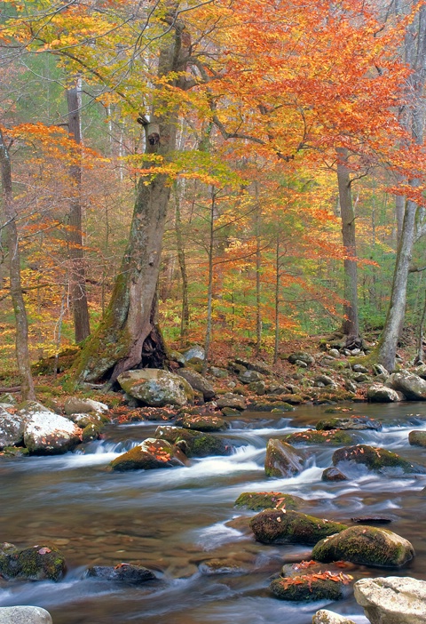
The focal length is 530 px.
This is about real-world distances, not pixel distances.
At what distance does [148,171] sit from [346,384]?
319 inches

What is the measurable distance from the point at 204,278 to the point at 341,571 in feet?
40.2

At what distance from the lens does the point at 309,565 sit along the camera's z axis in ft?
13.7

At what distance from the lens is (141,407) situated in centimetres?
1202

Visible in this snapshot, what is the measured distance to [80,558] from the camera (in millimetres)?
4648

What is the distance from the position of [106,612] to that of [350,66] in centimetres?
1042

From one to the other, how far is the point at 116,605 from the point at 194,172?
8.92 meters

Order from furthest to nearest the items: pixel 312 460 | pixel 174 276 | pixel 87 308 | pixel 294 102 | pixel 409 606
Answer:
1. pixel 174 276
2. pixel 87 308
3. pixel 294 102
4. pixel 312 460
5. pixel 409 606

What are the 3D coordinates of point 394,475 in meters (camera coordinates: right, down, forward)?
(2.38, 2.13, 6.99)

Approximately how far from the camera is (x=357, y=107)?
35.7 ft

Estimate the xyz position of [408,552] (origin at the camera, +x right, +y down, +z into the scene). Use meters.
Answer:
(1.60, 1.97, 4.38)

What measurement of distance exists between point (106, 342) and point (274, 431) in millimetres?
4809

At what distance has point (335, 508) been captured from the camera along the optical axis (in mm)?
5797

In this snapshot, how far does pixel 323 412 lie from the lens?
39.0 ft

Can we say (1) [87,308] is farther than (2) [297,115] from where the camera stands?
Yes

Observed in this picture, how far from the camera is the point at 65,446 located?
347 inches

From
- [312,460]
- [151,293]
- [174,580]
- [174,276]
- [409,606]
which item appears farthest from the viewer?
[174,276]

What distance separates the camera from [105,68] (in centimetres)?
1088

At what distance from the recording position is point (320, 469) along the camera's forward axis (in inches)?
293

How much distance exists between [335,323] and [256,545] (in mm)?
18640

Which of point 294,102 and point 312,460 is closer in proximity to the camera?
point 312,460

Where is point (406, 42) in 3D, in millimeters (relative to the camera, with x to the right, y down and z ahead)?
(6012, -8390, 16625)

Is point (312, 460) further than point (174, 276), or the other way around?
point (174, 276)
